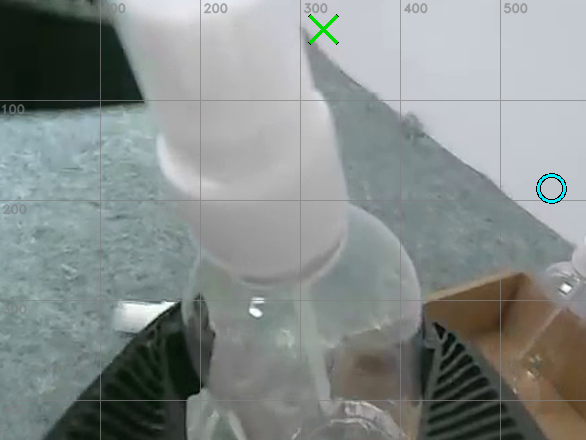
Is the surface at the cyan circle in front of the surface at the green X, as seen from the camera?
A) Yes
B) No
A
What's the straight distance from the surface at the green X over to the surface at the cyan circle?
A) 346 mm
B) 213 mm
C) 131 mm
A
